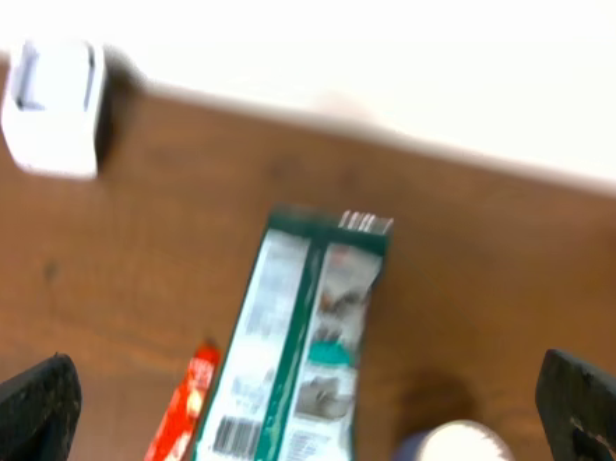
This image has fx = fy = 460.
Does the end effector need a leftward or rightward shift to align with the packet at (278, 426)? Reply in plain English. Going by the photo, left.
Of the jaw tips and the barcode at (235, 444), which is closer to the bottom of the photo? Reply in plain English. The barcode at (235, 444) is closer to the bottom edge than the jaw tips.
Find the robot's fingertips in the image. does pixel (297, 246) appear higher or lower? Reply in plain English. Pixel (297, 246) is higher in the image.
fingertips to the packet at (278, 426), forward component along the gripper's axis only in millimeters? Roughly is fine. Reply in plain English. Something like 213 mm.
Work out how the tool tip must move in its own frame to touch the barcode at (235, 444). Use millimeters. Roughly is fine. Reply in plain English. About 57 mm left, 258 mm down and 202 mm forward.
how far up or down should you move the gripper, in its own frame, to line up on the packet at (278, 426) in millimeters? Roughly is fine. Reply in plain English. Just 249 mm down.
